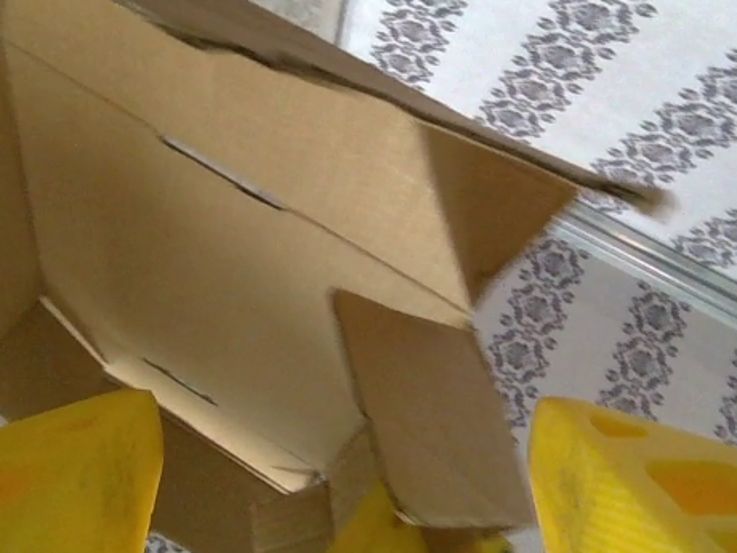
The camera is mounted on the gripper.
How far in front of the tool tip does the box @ x=114, y=180 sit along the tool axis, ignoring sideways offset? Answer in a sentence.
Answer: The gripper's remaining advance to be level with the box @ x=114, y=180 is 0.104 m.
How far does the box @ x=114, y=180 sit to either side of the jaws? Answer in a sentence.
Answer: Lining my fingers up with the box @ x=114, y=180 takes a sideways move of 0.070 m to the left.
